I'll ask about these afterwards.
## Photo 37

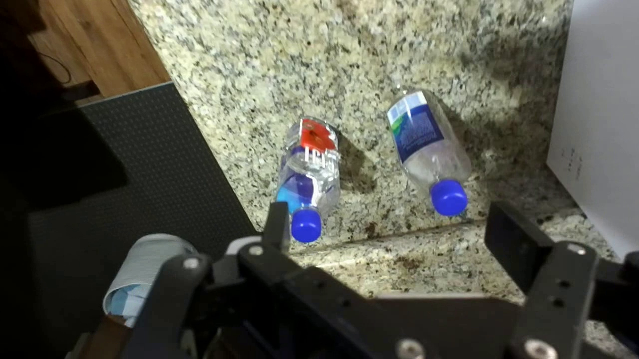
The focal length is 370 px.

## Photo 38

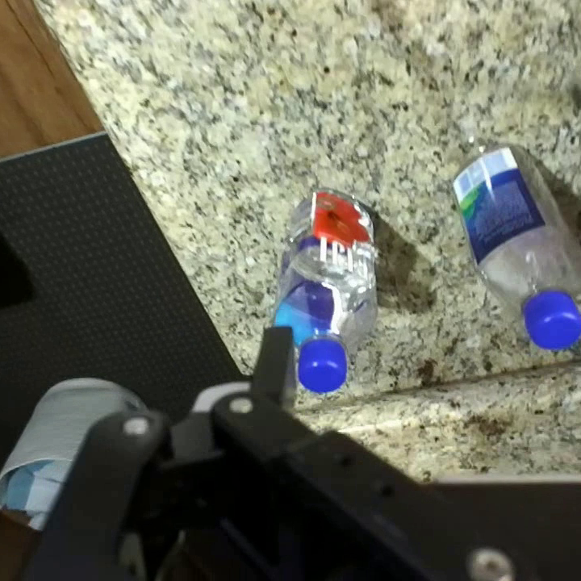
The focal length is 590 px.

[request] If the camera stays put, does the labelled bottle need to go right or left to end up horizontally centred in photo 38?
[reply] Left.
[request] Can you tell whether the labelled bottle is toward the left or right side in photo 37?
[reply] Right.
